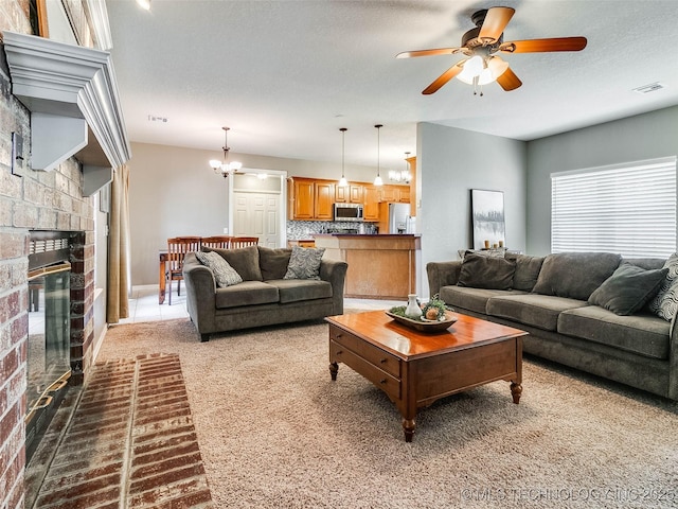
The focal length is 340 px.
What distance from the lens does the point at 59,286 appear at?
197 centimetres

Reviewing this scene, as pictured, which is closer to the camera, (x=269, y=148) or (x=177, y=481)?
(x=177, y=481)

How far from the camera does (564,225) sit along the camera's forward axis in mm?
5871

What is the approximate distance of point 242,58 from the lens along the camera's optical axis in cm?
324

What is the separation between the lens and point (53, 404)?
6.06 feet

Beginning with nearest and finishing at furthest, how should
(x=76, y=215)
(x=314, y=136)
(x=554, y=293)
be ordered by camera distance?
(x=76, y=215) → (x=554, y=293) → (x=314, y=136)

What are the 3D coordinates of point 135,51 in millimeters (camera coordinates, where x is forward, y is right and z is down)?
(3100, -1841, -1832)

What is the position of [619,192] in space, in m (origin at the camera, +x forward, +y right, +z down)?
(5.11, 4.17, -0.92)

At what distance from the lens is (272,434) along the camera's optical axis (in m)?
1.73

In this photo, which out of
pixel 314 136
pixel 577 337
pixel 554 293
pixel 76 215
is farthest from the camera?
pixel 314 136

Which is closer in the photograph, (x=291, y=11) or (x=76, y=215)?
(x=76, y=215)

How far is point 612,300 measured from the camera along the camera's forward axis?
2.40 m

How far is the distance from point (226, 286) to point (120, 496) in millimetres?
2284

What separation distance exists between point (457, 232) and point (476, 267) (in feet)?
7.06

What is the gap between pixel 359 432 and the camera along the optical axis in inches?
68.6

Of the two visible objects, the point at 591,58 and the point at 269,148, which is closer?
the point at 591,58

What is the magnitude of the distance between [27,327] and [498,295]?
3.22 meters

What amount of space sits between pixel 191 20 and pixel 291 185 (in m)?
4.96

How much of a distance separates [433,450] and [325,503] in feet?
1.92

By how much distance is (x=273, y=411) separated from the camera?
195 cm

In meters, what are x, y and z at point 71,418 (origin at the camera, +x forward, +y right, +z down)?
(1.83, -1.43, 0.87)

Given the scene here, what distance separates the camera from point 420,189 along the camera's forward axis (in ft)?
17.3

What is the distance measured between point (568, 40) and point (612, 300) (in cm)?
179
